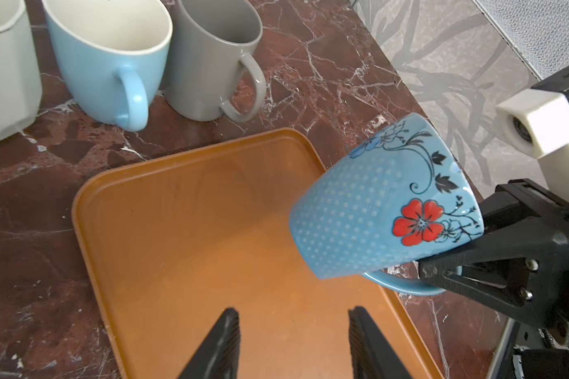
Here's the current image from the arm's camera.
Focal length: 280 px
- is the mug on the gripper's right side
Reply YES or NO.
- YES.
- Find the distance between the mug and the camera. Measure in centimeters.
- About 15.1 centimeters.
